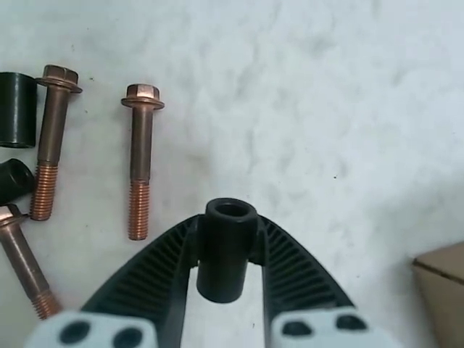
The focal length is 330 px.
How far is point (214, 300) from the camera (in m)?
0.127
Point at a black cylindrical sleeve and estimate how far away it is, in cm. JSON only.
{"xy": [225, 271], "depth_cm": 12.1}
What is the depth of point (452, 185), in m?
0.163
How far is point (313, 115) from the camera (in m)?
0.164
